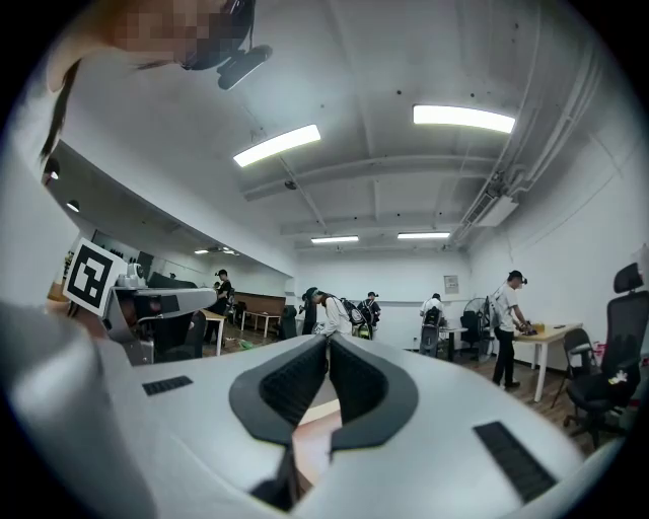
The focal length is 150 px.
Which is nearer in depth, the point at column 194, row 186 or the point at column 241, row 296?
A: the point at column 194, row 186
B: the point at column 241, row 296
A: the point at column 194, row 186
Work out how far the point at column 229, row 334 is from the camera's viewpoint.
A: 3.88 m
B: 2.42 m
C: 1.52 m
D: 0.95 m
A: 3.88 m
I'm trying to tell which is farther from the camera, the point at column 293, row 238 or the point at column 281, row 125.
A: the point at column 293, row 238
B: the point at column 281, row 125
A: the point at column 293, row 238
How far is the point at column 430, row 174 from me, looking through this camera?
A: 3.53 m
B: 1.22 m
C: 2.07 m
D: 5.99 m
C: 2.07 m
